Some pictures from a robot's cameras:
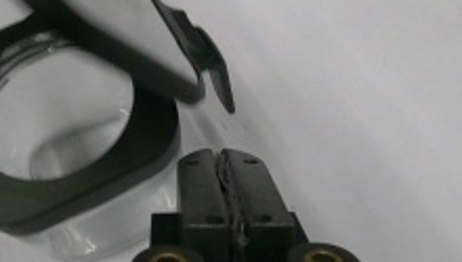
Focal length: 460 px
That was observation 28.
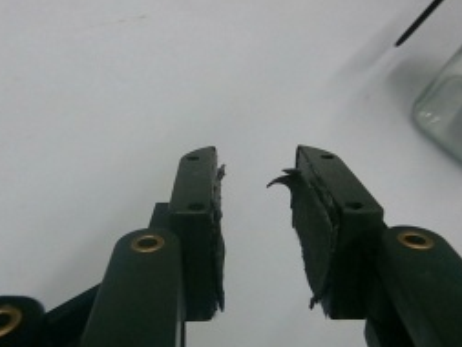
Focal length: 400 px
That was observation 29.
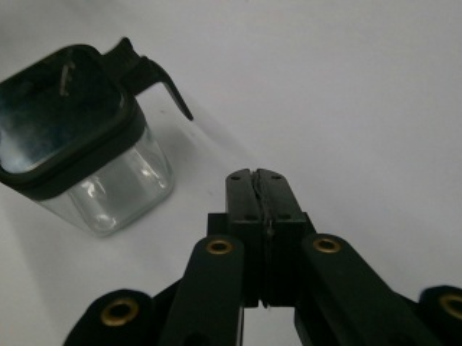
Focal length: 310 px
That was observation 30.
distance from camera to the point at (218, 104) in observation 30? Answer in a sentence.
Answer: The z-distance from the camera to the point at (218, 104) in observation 30 is 256 millimetres.
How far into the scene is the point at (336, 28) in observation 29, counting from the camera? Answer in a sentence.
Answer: The point at (336, 28) in observation 29 appears at a camera distance of 284 millimetres.
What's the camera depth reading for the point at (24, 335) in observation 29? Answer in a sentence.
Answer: The point at (24, 335) in observation 29 lies at roughly 57 millimetres from the camera.
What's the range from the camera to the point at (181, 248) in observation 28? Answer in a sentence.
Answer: Relative to the camera, the point at (181, 248) in observation 28 sits at a depth of 73 millimetres.
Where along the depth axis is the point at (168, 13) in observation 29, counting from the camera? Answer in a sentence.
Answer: From where the picture was taken, the point at (168, 13) in observation 29 is about 268 millimetres away.
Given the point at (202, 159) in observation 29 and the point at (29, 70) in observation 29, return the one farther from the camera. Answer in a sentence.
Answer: Of the point at (202, 159) in observation 29 and the point at (29, 70) in observation 29, the camera is farther from the point at (29, 70) in observation 29.
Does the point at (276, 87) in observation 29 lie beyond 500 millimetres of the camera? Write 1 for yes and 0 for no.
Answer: 0
